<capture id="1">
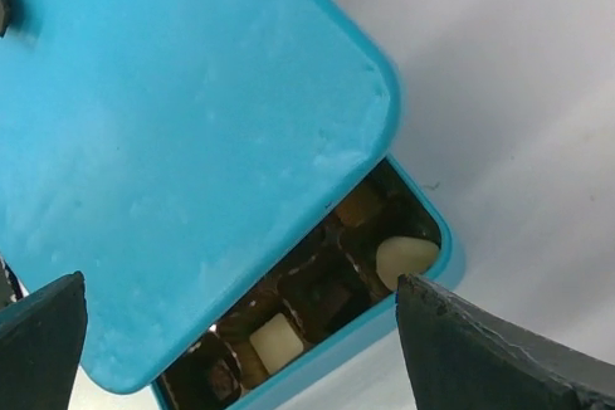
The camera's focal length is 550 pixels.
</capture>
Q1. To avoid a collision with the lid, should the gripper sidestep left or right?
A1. Right

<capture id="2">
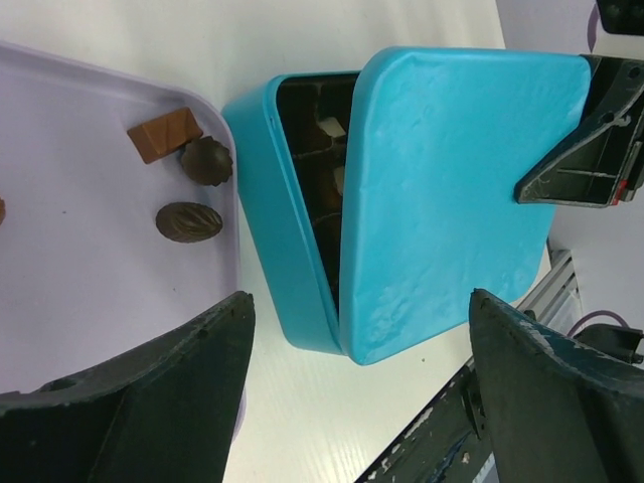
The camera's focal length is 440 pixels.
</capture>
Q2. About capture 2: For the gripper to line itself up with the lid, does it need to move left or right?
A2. Right

